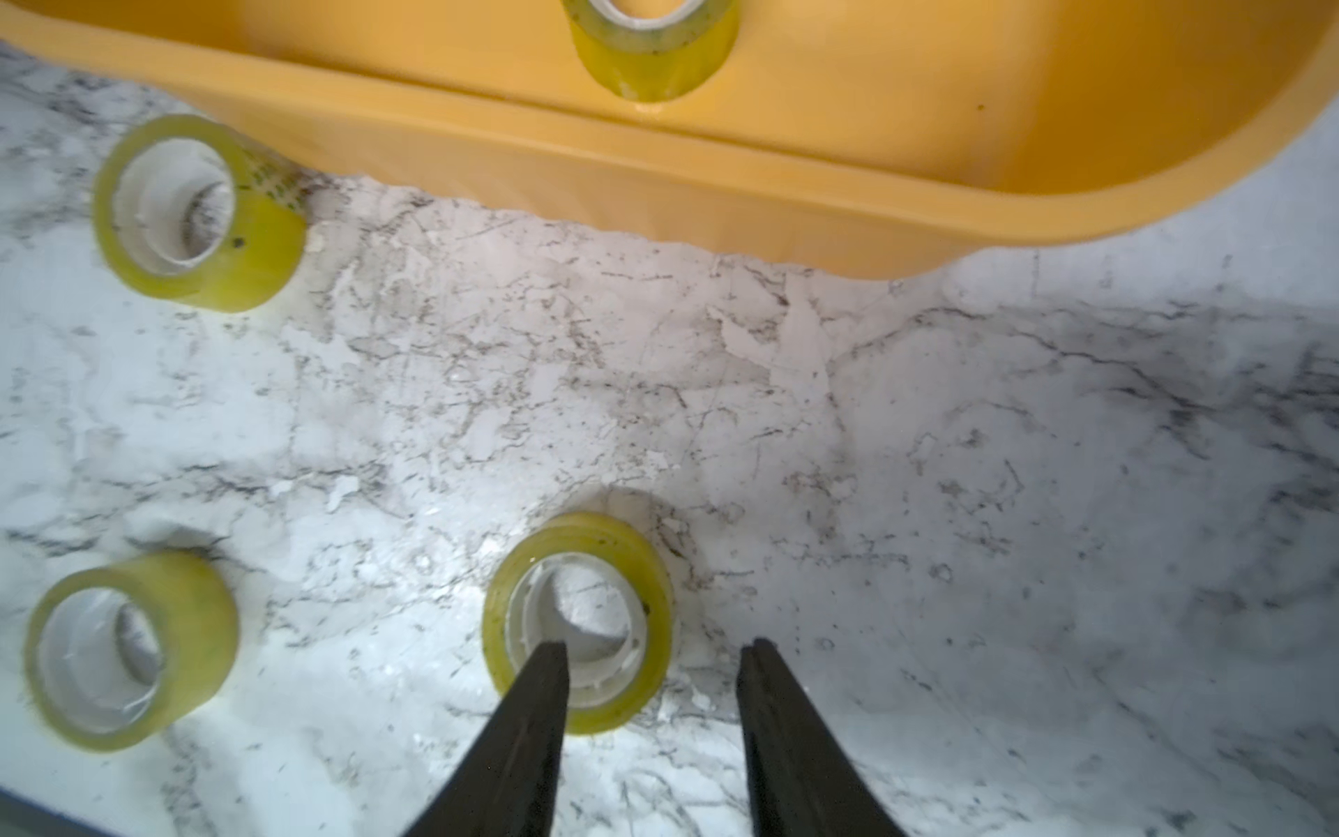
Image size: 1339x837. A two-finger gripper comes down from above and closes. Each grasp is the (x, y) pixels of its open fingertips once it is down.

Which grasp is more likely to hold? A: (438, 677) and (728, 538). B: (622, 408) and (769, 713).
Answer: A

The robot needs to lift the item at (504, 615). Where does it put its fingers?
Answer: [[481, 530], [702, 684]]

